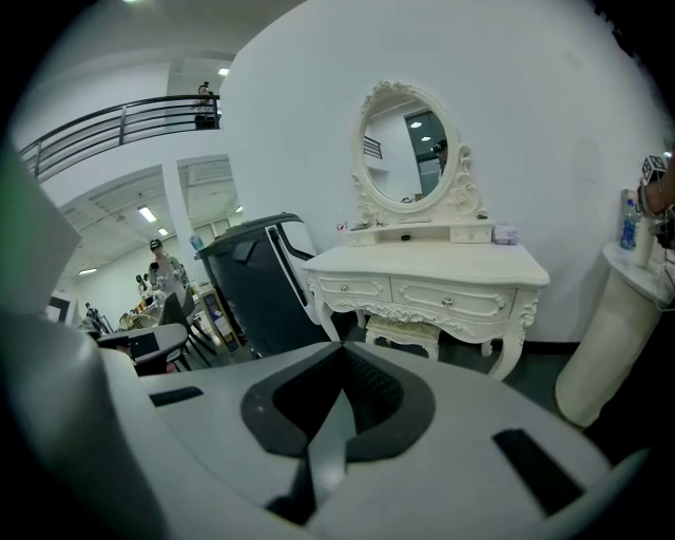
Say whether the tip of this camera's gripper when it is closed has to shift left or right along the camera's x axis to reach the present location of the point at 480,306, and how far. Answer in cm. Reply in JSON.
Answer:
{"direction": "right", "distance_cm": 40.6}

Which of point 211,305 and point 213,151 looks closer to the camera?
point 211,305

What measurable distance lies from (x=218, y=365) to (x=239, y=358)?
0.252m

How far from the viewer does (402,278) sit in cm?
51.7

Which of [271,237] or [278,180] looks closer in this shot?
[271,237]

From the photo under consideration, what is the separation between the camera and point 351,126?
728 mm

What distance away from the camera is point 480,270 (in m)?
0.367

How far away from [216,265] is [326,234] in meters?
0.752

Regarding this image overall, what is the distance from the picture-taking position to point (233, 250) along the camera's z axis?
0.720 m

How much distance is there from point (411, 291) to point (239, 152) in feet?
7.778

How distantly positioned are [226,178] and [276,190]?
8.311 feet

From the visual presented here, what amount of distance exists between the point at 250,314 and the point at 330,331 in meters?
0.498

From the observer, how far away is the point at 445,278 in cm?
40.1

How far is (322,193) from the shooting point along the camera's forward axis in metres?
1.045

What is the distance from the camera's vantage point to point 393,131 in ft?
2.129

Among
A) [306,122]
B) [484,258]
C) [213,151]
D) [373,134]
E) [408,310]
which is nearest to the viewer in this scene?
[484,258]

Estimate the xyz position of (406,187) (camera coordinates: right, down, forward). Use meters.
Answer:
(0.343, -0.414, 0.744)

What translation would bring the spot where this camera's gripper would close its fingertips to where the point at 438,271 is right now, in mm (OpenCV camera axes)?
(299, -38, 326)

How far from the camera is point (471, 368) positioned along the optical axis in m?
0.693

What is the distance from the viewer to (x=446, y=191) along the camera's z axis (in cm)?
60.8

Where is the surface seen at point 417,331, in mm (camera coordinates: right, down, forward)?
(345, 294, 649)

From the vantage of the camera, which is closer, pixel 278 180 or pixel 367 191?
pixel 367 191

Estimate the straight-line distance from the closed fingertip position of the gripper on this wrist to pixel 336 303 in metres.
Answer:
0.664

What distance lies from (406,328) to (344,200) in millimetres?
813

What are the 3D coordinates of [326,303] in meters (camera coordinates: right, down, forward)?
(-0.081, 0.207, 0.883)

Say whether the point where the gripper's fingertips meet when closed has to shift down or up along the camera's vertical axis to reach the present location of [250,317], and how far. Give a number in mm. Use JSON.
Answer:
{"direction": "down", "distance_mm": 241}

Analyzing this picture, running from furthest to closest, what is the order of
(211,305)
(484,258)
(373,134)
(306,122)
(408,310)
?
(211,305) > (306,122) > (373,134) > (408,310) > (484,258)
